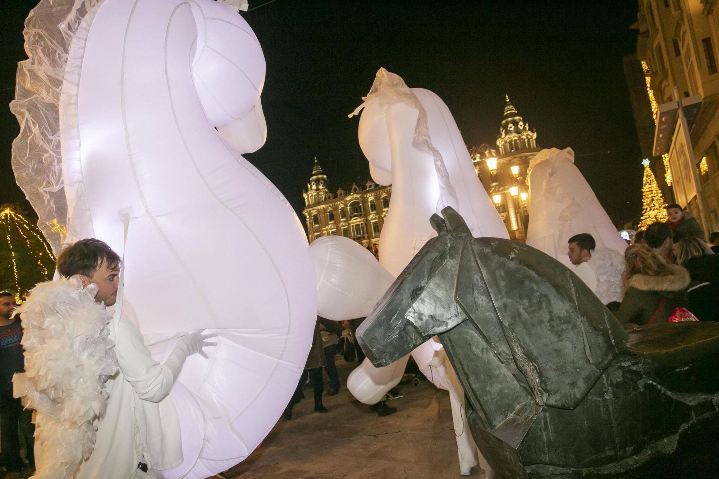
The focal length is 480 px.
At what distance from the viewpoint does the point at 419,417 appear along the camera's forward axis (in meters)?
5.19

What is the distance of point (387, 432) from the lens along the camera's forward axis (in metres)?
4.80

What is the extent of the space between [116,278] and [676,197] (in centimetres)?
2929

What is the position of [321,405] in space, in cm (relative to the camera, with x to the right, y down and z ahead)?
(-49, 213, 620)

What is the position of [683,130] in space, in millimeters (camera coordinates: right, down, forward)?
(8289, -2780, 12359)

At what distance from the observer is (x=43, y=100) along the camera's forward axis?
6.81 ft

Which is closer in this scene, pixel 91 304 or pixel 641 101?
pixel 91 304

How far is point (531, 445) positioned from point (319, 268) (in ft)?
4.64

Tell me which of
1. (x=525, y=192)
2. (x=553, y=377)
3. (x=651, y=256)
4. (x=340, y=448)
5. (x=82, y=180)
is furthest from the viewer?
(x=525, y=192)

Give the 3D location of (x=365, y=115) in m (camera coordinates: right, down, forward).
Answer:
(0.05, -0.98, 3.81)

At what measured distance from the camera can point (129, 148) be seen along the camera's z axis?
1.99 metres

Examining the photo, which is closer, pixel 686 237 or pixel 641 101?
pixel 686 237

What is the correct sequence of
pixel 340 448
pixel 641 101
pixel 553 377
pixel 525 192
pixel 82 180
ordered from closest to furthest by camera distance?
pixel 553 377 < pixel 82 180 < pixel 340 448 < pixel 525 192 < pixel 641 101

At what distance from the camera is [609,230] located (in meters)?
5.12

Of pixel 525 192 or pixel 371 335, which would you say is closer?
pixel 371 335

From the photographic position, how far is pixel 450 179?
3602 mm

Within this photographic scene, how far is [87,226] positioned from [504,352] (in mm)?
1665

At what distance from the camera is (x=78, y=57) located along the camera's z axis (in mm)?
2094

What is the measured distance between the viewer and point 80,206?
196 centimetres

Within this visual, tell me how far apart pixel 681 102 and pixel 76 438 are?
14941 mm

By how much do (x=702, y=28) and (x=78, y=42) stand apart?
58.4 feet

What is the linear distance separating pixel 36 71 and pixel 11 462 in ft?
15.6

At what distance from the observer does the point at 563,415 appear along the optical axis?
56.6 inches
